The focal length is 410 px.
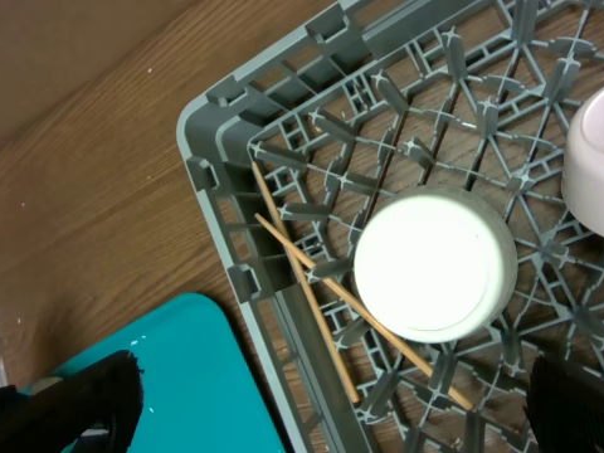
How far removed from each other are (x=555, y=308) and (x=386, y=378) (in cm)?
14.8

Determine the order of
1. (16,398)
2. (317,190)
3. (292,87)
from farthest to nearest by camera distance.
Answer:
(16,398) > (317,190) > (292,87)

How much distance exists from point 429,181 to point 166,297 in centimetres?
32.0

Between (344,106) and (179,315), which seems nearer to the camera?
(344,106)

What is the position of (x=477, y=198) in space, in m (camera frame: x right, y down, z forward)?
(0.131, -0.021, 0.294)

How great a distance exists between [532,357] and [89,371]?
32.7cm

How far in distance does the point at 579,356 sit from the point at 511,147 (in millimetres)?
171

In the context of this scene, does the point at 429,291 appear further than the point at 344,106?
No

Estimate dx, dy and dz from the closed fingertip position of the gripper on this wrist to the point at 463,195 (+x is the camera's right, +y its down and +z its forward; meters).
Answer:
(0.104, -0.056, 0.179)

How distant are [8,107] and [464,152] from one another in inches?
21.64

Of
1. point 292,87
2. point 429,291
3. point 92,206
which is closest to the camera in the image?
point 429,291

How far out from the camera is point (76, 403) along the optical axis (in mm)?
75

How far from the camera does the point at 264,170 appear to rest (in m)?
0.406

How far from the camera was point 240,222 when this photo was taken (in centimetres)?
35.6

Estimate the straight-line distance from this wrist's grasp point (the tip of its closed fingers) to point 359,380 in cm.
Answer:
30.2

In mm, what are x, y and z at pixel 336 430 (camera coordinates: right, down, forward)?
(29, 167, 331)

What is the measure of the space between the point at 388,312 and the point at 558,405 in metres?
0.189

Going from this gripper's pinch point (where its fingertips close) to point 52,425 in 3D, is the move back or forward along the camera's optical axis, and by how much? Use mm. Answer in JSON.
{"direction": "back", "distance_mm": 25}

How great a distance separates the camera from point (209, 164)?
0.353 m

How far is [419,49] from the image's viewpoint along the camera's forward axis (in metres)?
0.340

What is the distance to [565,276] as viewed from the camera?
0.298 m

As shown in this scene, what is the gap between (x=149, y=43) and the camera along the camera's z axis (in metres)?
0.492

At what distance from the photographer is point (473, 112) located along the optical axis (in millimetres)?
330

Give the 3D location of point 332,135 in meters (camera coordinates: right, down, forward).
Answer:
(0.027, -0.077, 0.344)

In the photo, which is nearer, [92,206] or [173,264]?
[173,264]

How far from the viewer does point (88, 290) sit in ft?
1.756

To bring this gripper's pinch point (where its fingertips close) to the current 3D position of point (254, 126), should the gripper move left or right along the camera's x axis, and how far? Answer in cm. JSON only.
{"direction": "left", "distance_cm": 5.1}
